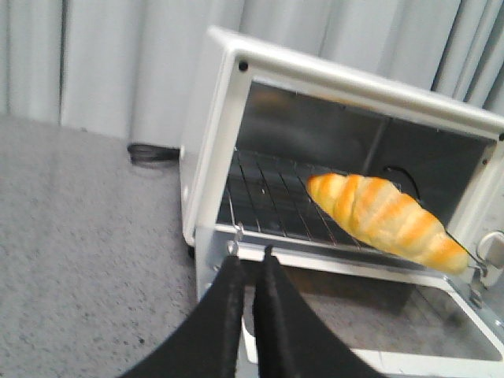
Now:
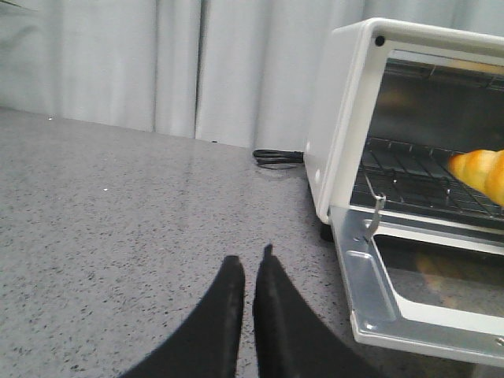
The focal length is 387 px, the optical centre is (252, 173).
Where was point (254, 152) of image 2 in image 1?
[129, 147]
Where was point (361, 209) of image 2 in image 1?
[226, 230]
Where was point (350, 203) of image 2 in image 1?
[217, 222]
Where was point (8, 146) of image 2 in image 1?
out of view
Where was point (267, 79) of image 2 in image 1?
[145, 65]
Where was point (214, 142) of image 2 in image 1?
[83, 130]
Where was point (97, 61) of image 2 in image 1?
out of view
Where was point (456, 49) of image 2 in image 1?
[314, 82]
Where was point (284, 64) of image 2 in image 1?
[164, 51]
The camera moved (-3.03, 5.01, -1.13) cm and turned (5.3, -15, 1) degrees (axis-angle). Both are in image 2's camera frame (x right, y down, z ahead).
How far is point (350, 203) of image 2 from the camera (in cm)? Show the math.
Same point in image 1: (217, 222)
Lens distortion: small
Corrected for the turn = (217, 222) rotated by (-5.3, 15, -1) degrees = (321, 260)
Parallax in y = 260 - 203 = 57 px
Pixels from centre = 260 - 173 = 87 px
Depth = (focal length * move down - pixels from centre * move ahead) / parallax = (387 * 5.01 - 87 * (-1.13)) / 57 = (1938.87 - (-98.31)) / 57 = 2037.18 / 57 = 35.7 cm
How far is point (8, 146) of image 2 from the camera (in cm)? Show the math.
Same point in image 1: out of view, so can't triangulate
Depth by eye ~ 51.4 cm
